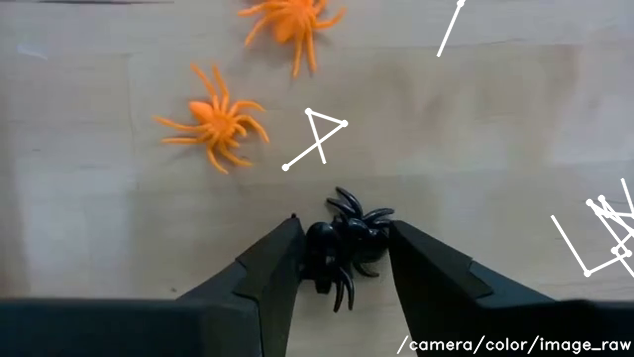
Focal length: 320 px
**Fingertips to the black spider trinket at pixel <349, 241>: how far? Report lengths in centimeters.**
0.7

